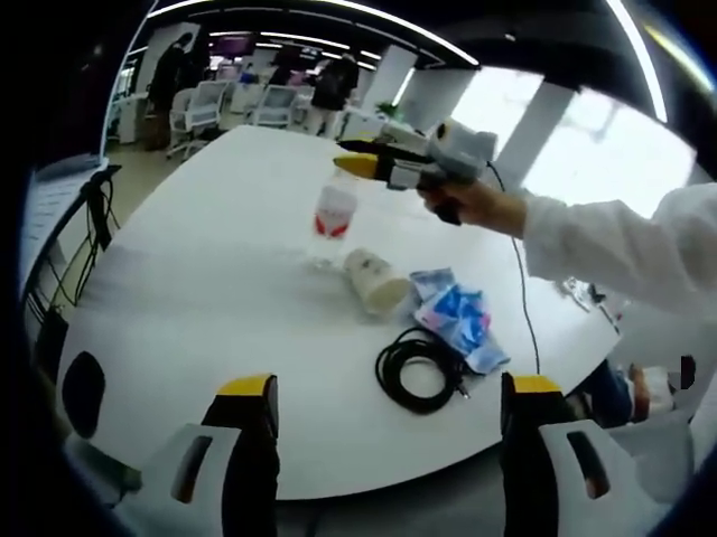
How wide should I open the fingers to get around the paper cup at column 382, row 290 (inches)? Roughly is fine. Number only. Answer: 2
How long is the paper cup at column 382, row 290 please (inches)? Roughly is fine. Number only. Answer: 4
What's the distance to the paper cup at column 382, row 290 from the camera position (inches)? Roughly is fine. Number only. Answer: 12
